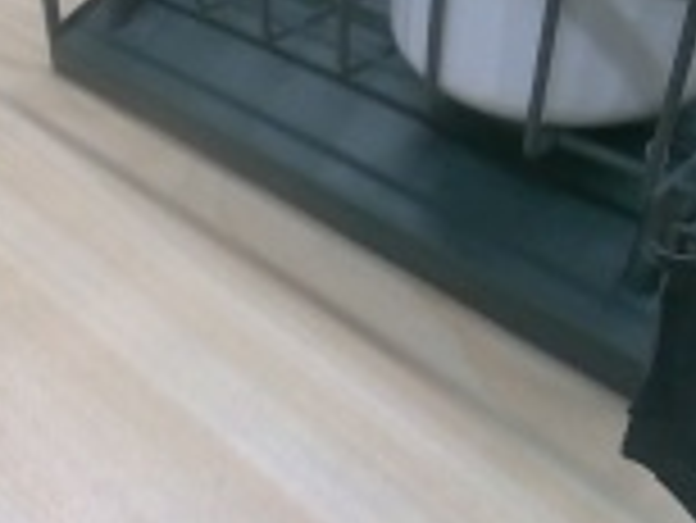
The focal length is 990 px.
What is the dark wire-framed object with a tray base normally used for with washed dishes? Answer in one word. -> Drying
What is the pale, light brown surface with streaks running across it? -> A wood-look surface
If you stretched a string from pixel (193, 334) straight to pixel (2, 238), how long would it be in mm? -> 67mm
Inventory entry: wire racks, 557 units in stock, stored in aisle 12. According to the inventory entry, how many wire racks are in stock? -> There are 557 units of wire racks in stock.
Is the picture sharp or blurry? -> The picture is blurry, with soft edges throughout.
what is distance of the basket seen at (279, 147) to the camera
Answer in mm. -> 282mm
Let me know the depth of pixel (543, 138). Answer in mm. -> 237mm
